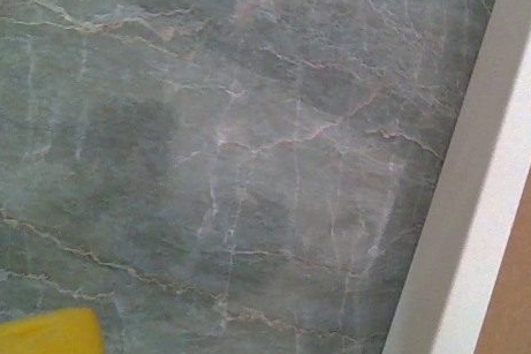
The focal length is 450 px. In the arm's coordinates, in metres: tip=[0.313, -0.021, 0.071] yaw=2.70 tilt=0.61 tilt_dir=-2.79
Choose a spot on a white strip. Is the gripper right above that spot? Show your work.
White strip: at (442, 306)
Where the gripper would land: (242, 264)
Error right in the picture ~ 0.065 m
Error up in the picture ~ -0.018 m
Picture right, in the arm's axes = (cos(yaw), sin(yaw)) = (cos(2.70), sin(2.70)) = (-0.904, 0.427)
Picture up, in the arm's axes = (-sin(yaw), cos(yaw)) = (-0.427, -0.904)
Move = error right * picture right + error up * picture up = 0.065 * (-0.904, 0.427) + (-0.018) * (-0.427, -0.904) = (-0.051, 0.044) m
New position = tip + move = (0.313, -0.021) + (-0.051, 0.044) = (0.262, 0.023) m
Distance to move = sqrt((-0.051)**2 + 0.044**2) = 0.067 m
Lined up (within 0.02 m)? 0.067 >= 0.02, so no
